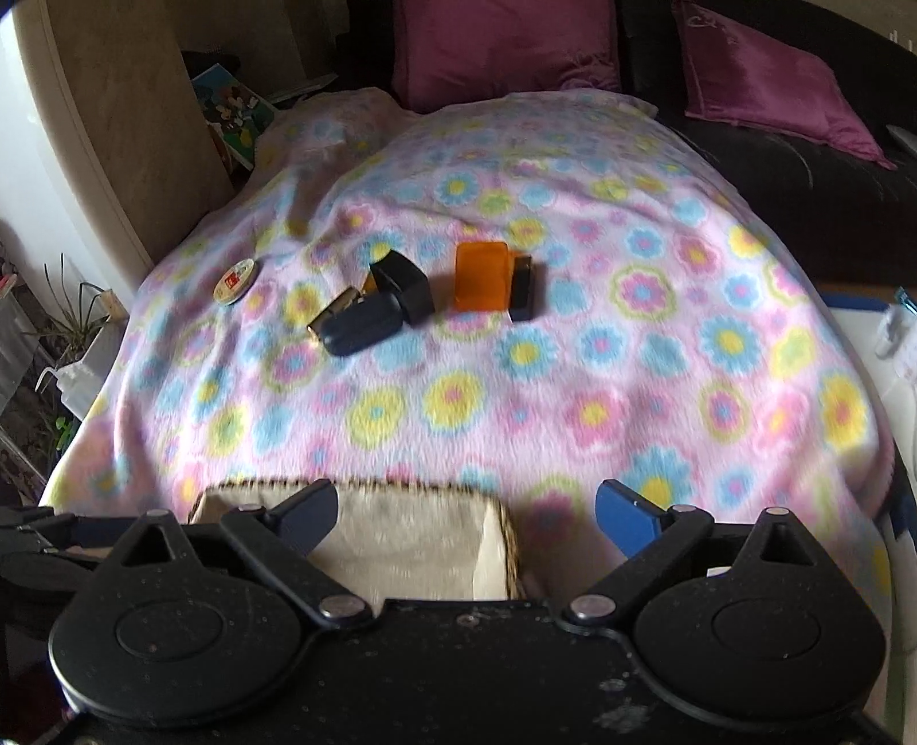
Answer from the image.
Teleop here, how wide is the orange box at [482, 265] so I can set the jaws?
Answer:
roughly 0.058 m
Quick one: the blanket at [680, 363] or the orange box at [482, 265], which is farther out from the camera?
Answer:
the orange box
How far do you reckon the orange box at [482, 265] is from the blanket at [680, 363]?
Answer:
roughly 0.225 m
